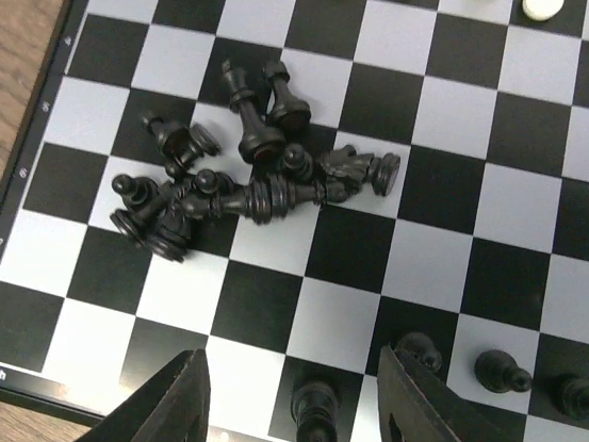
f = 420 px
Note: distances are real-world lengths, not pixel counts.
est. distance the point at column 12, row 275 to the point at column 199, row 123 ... 10 cm
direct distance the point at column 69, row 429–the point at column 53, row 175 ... 11 cm
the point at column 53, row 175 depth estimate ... 18 cm
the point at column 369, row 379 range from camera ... 16 cm
